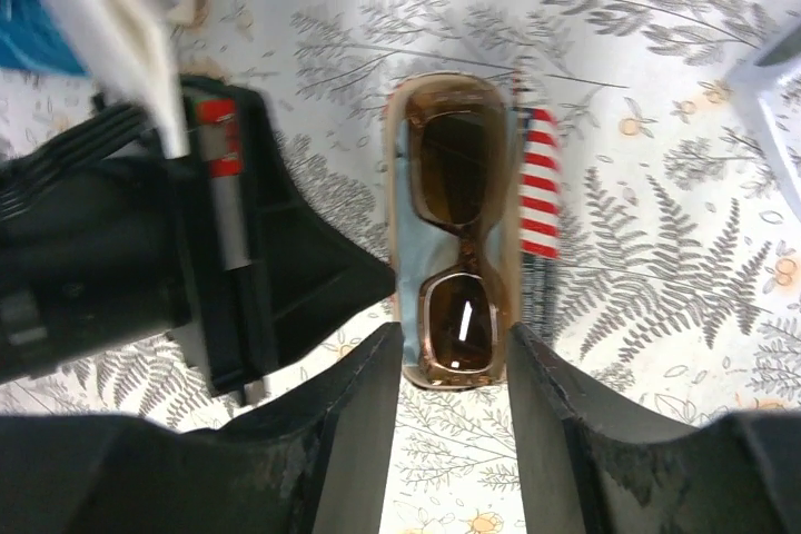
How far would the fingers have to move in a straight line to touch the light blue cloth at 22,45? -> Roughly 10.7 in.
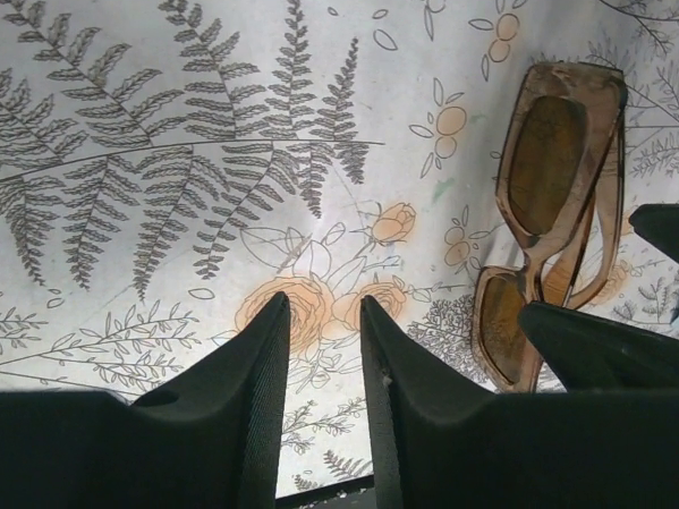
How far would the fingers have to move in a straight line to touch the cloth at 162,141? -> Roughly 2.7 in.
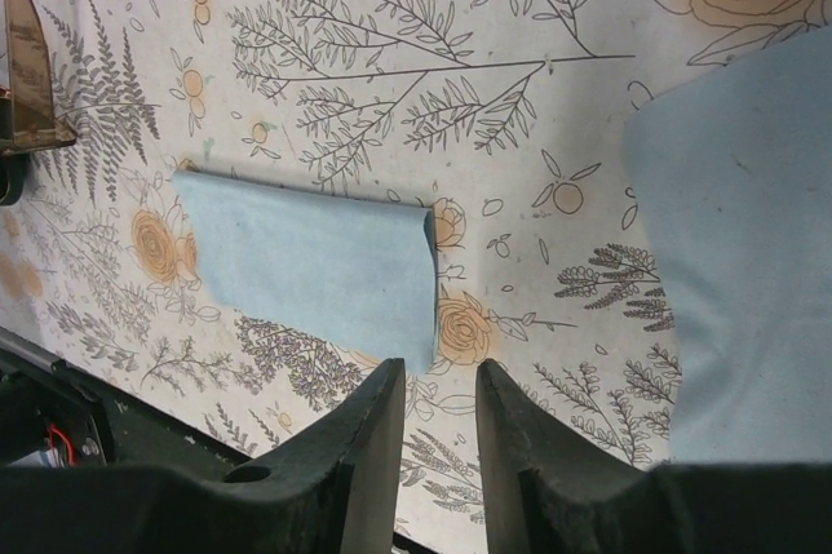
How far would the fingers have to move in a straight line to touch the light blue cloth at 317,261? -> Roughly 4.0 in.
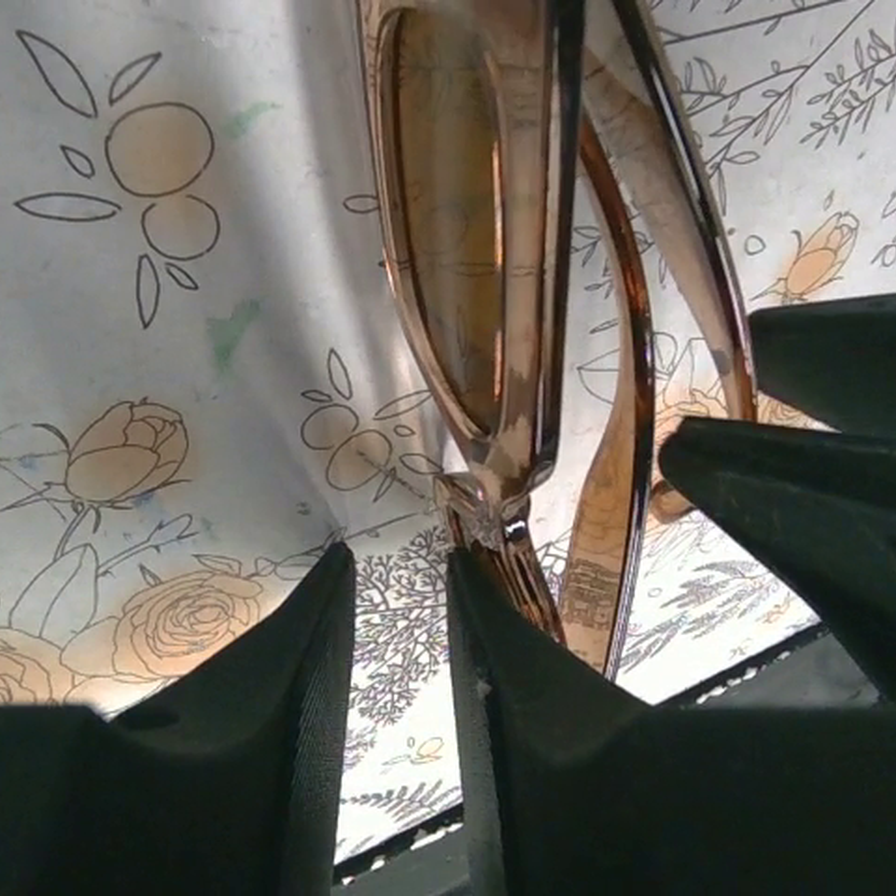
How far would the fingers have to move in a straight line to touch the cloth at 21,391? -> Roughly 2.8 in.
